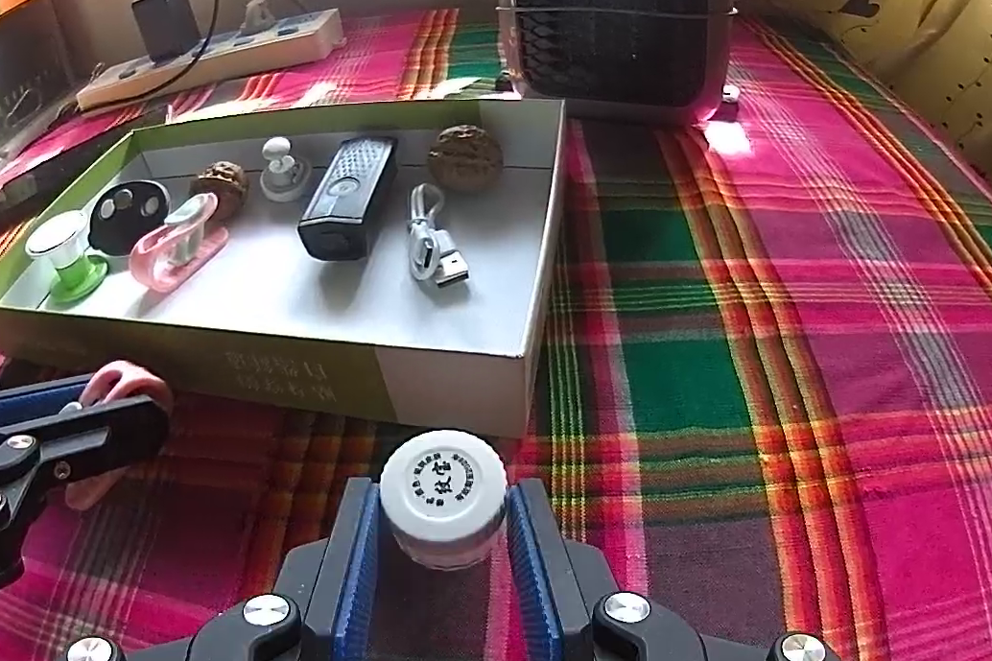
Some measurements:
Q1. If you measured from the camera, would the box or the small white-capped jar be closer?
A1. the small white-capped jar

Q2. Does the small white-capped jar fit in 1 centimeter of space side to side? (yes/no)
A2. no

